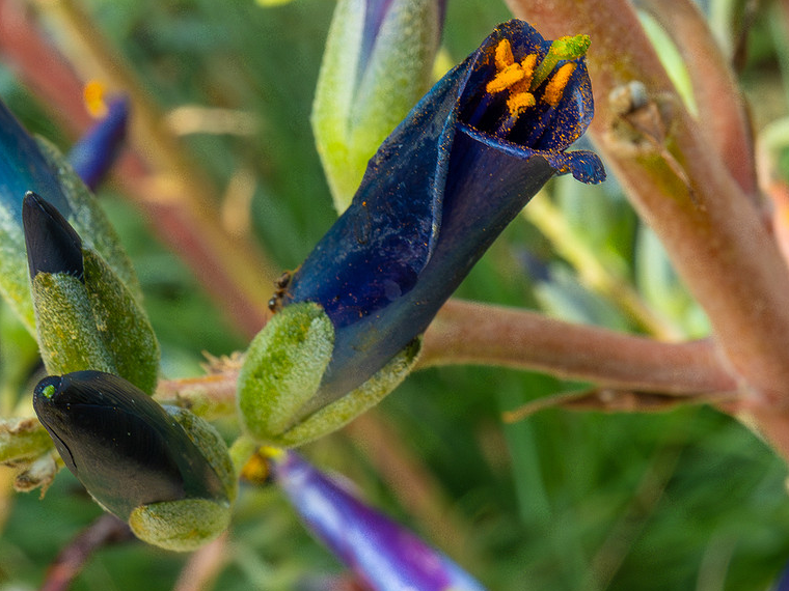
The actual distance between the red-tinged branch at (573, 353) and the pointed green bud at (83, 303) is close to 4.9 cm.
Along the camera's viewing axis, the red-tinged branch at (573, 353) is 16.1 cm out.
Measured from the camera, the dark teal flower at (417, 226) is 14.1 cm away.
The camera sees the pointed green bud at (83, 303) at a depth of 14.1 cm.
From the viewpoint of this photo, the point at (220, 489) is 14.4 cm away.
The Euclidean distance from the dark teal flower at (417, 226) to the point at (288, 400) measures 1.9 cm.
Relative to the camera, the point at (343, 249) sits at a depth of 14.5 cm.
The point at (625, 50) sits 15.2 cm from the camera.
